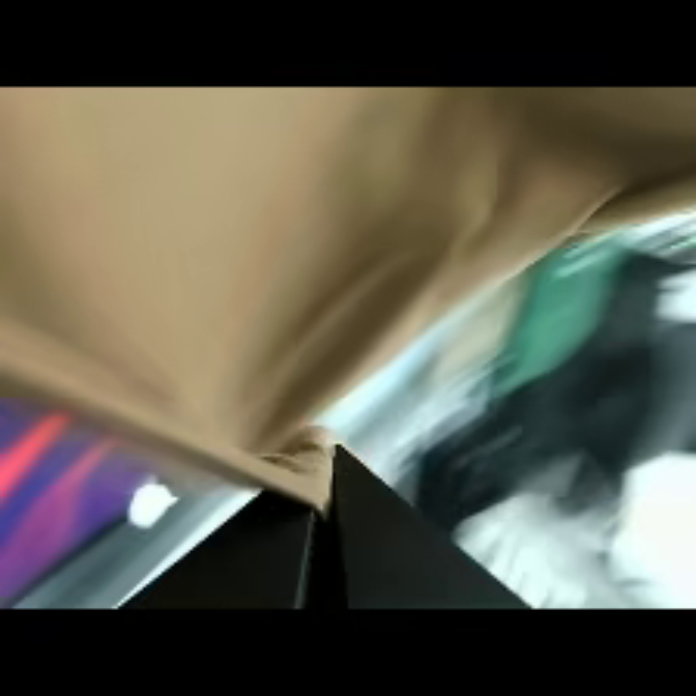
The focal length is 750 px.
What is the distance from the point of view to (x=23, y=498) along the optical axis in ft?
1.135

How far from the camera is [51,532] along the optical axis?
36.6 cm

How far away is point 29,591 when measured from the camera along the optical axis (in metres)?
0.361

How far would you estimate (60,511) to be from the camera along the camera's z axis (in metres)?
0.368

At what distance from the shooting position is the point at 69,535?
1.238 ft

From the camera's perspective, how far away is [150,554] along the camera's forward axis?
0.439 meters

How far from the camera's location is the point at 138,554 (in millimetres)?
429
